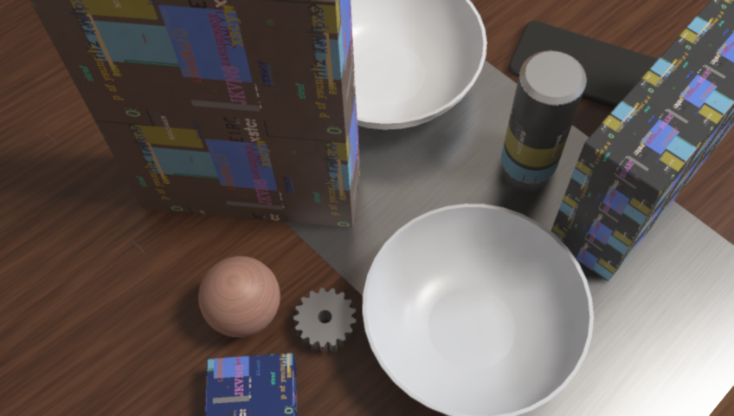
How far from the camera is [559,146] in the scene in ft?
2.409

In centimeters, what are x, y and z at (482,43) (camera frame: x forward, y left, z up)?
(79.8, -10.8, 15.4)

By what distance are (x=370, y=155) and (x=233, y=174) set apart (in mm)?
152

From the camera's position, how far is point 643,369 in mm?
702

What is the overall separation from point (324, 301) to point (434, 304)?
0.311 ft

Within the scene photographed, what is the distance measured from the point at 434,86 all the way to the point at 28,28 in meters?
0.426

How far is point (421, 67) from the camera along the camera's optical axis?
2.778ft

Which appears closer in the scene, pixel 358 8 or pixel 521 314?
pixel 521 314

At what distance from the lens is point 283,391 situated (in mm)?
672

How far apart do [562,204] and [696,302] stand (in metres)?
0.151

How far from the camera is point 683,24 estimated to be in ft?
2.858

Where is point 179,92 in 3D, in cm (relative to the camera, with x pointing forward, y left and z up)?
(60.8, 13.4, 8.2)

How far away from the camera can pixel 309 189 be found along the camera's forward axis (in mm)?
713

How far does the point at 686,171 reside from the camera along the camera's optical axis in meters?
0.678

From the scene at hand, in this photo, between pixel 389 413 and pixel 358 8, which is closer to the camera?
pixel 389 413

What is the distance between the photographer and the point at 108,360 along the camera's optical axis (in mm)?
716

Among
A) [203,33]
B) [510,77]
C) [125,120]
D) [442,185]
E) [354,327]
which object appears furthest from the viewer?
[510,77]
